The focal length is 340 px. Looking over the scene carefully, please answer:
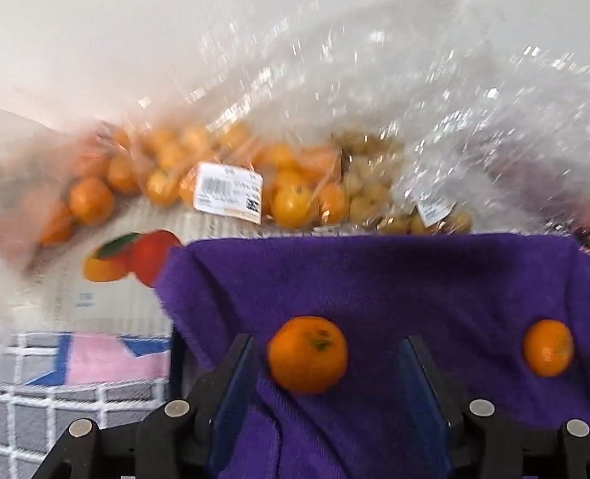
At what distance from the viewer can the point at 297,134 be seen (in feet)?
0.830

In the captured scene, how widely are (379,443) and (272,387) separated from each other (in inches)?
2.78

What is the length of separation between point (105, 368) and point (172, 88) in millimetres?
214

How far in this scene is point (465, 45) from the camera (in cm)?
20.5

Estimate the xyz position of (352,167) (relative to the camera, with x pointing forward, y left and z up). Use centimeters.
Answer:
(27.0, -4.6, 5.9)

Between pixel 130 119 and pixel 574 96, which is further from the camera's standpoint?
pixel 130 119

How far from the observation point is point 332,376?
0.170 m

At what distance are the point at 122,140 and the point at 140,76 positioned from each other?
60 mm

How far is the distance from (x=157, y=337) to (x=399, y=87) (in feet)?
0.803

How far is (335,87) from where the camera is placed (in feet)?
0.767

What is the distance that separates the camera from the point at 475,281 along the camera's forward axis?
0.749 feet

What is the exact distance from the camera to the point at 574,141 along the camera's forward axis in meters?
0.184

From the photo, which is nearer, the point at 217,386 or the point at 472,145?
the point at 217,386

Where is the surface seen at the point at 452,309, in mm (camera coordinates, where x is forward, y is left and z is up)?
(219, -111, -49)

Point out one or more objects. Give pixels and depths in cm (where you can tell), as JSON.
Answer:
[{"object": "purple cloth", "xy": [390, 292], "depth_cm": 22.5}, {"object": "grey grid-patterned mat", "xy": [30, 419]}]

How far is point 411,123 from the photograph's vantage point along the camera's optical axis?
9.35 inches

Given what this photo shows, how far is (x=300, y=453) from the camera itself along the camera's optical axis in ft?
0.530
